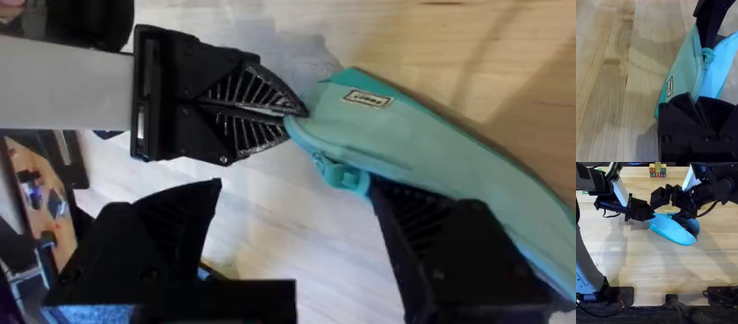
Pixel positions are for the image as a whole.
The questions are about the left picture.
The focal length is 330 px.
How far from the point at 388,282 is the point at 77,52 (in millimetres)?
327

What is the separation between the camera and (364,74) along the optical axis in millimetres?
275

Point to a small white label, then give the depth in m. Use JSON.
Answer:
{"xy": [365, 99], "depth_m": 0.248}

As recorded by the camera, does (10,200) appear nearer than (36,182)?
No

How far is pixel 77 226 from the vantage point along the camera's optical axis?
133.0cm

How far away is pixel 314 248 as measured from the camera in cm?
37.7

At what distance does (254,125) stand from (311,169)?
11.6 centimetres

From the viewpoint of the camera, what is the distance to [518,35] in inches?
8.50

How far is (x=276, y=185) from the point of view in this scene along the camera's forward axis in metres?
0.39

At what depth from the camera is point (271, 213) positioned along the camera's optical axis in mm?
406

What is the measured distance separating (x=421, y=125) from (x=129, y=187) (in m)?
0.56

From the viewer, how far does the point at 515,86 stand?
225mm

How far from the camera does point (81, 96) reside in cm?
22.2

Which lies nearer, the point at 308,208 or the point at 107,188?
the point at 308,208

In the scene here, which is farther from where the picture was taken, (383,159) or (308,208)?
(308,208)

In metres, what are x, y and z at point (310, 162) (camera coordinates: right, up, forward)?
(0.020, -0.005, 0.347)

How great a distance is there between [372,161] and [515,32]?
13.0 centimetres

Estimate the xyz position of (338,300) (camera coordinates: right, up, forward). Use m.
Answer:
(0.053, -0.164, 0.377)
